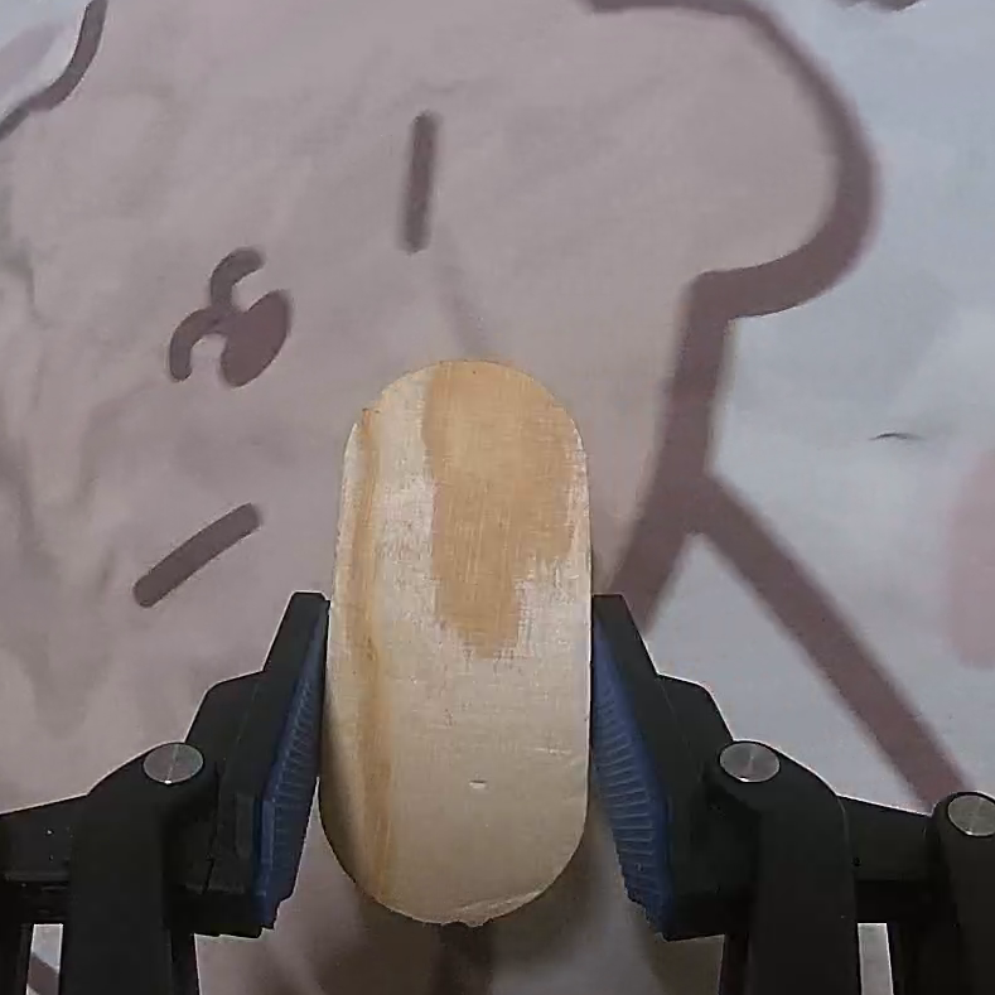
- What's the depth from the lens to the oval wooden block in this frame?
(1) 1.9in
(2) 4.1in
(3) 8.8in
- 2
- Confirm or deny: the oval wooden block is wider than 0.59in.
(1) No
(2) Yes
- 2
